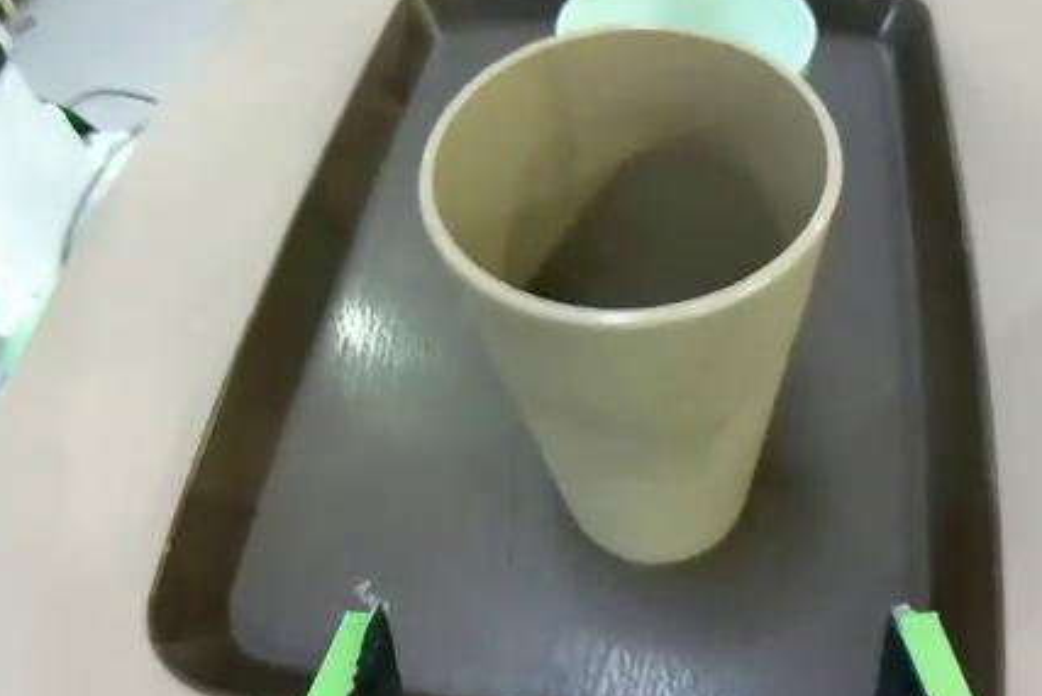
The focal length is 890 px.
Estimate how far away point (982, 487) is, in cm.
28.4
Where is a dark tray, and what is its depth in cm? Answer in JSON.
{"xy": [369, 467], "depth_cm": 32.7}
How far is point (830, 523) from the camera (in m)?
0.303
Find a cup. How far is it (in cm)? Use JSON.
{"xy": [630, 186], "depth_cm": 24.4}
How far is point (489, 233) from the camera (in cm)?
21.9
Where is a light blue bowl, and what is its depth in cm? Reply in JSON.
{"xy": [740, 3], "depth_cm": 39.7}
